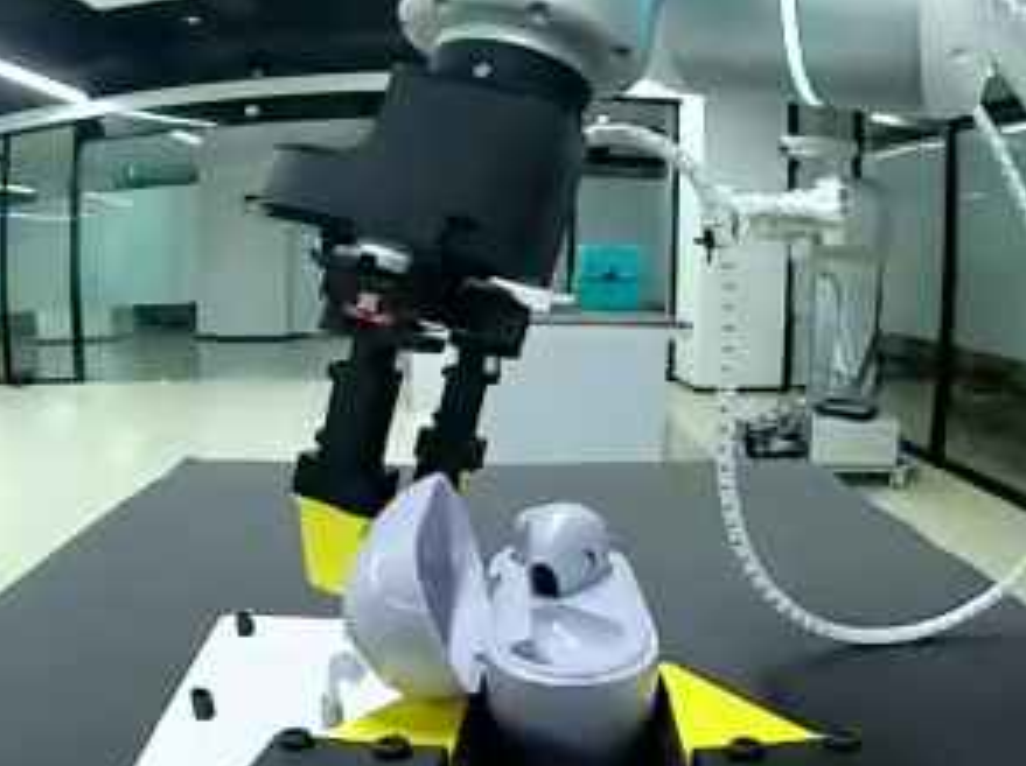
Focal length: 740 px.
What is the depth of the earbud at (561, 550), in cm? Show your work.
Actual span ≈ 1.5 cm
Opposite edges: (516, 550), (611, 550)
Span in the image = 611 - 516 = 95 px
Distance = focal length * actual span / span in the image = 740 * 1.5 / 95 = 11.7 cm
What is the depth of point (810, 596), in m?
0.443
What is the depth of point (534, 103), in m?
0.229
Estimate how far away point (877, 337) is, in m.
3.136
